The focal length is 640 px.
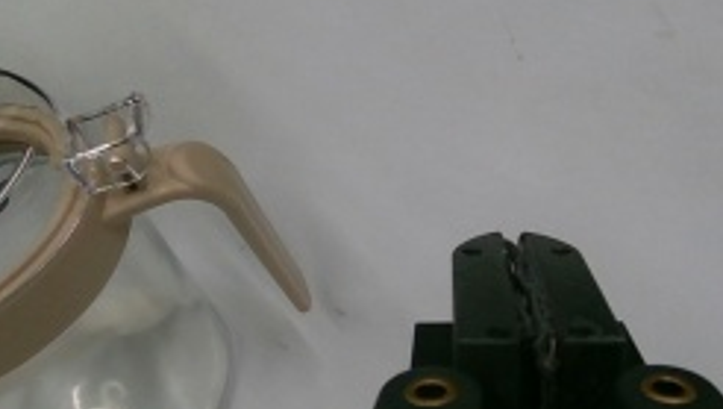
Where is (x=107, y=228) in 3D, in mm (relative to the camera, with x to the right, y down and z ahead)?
(-58, 6, 157)

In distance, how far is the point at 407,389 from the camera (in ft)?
0.23

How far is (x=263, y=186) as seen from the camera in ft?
0.92

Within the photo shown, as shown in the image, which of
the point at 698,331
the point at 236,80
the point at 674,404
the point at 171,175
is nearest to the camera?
the point at 674,404

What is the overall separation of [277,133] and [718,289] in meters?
0.20

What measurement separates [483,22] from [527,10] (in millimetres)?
24

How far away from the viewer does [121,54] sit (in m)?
0.37

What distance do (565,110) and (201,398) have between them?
0.18 meters

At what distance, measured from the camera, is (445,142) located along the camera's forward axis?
0.900 ft

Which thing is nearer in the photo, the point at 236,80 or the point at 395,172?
the point at 395,172

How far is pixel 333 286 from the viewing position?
238mm

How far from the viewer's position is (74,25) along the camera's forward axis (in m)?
0.40

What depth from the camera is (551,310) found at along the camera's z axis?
3.14 inches

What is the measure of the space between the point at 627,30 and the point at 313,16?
165mm

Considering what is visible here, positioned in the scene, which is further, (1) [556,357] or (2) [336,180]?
(2) [336,180]

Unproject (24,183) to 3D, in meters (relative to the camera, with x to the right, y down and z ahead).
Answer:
(-0.077, -0.004, 0.161)

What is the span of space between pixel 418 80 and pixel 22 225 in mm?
192

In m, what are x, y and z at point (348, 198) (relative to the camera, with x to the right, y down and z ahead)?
(-0.004, -0.002, 0.265)

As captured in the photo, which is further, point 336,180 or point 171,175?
point 336,180

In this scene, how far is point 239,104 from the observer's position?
0.32m

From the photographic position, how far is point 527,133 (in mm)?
268

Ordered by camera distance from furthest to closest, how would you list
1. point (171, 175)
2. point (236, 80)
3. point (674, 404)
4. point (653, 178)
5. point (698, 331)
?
point (236, 80)
point (653, 178)
point (698, 331)
point (171, 175)
point (674, 404)

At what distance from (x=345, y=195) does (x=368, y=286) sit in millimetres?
48
